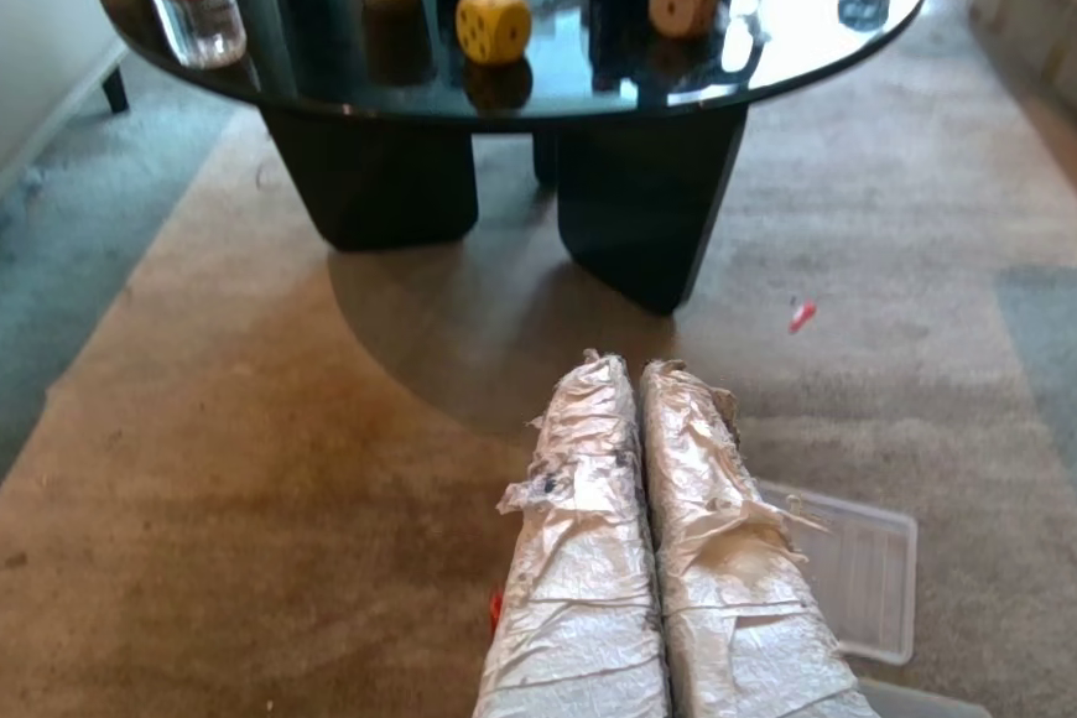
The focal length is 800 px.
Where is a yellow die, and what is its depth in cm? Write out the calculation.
Location: (488, 47)
Opposite edges: (456, 24), (531, 24)
Span in the image = 531 - 456 = 75 px
Real span ~ 6.5 cm
Distance = focal length * real span / span in the image = 800 * 6.5 / 75 = 69.3 cm
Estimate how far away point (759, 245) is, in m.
1.235
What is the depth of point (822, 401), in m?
1.021
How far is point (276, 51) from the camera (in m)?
0.724
